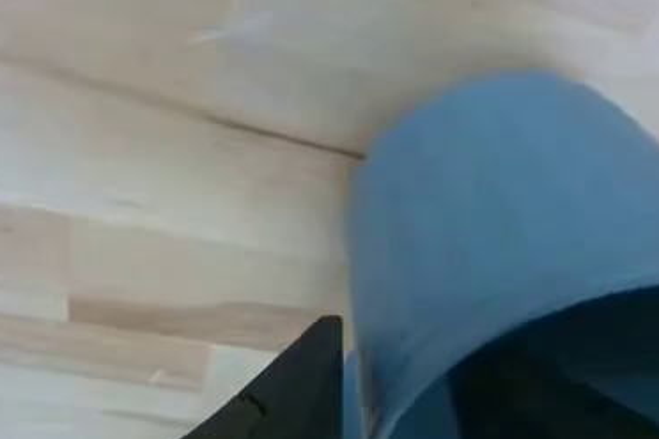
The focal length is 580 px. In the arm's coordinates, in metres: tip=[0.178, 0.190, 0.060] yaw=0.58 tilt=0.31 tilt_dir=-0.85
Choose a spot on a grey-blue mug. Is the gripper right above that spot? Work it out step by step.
Grey-blue mug: at (569, 280)
Going straight down, the gripper lands at: (385, 181)
Error right in the picture ≈ 0.022 m
Error up in the picture ≈ 0.024 m (as if seen from straight overhead; perspective puts the point's pixel below the landing spot)
Picture right, in the arm's axes = (cos(yaw), sin(yaw)) = (cos(0.58), sin(0.58)) = (0.836, 0.548)
Picture up, in the arm's axes = (-sin(yaw), cos(yaw)) = (-0.548, 0.836)
Move = error right * picture right + error up * picture up = 0.022 * (0.836, 0.548) + 0.024 * (-0.548, 0.836) = (0.005, 0.032) m
New position = tip + move = (0.178, 0.190) + (0.005, 0.032) = (0.183, 0.222) m
Distance to move = sqrt(0.005^2 + 0.032^2) = 0.032 m
Lined up (within 0.02 m)? 0.032 >= 0.02, so no
